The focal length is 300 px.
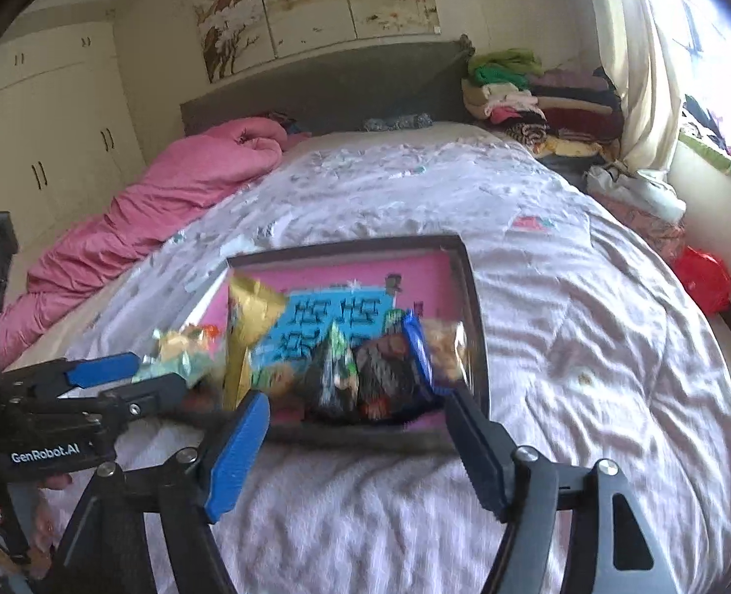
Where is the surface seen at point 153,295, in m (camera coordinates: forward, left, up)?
(0.402, 0.342, 0.007)

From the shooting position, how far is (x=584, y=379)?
0.632ft

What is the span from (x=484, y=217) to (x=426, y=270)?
7.26 inches

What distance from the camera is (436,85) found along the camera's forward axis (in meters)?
1.56

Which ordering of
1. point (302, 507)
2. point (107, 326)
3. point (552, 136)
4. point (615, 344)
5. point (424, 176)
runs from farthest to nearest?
point (552, 136)
point (424, 176)
point (107, 326)
point (615, 344)
point (302, 507)

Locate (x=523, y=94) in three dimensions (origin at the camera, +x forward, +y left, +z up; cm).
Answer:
(118.4, -84.1, 108.8)

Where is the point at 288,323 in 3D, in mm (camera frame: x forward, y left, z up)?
(292, 76, -26)

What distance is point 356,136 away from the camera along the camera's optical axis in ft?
4.86

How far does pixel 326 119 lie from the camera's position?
1753 millimetres

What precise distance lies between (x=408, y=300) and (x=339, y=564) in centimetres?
22.8

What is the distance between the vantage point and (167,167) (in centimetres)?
62.8

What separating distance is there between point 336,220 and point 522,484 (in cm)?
47.6

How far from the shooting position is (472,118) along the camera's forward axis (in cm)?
155.9

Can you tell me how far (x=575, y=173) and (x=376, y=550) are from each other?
66.28 inches

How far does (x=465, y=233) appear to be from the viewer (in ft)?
1.27

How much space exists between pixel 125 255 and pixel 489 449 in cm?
81.1

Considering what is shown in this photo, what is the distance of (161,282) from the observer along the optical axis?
432 mm

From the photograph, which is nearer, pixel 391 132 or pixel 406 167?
pixel 406 167

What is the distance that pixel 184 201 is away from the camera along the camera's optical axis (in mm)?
687

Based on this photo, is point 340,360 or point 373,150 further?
point 373,150

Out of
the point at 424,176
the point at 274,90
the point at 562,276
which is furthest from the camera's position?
the point at 274,90

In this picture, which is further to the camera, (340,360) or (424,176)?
(424,176)
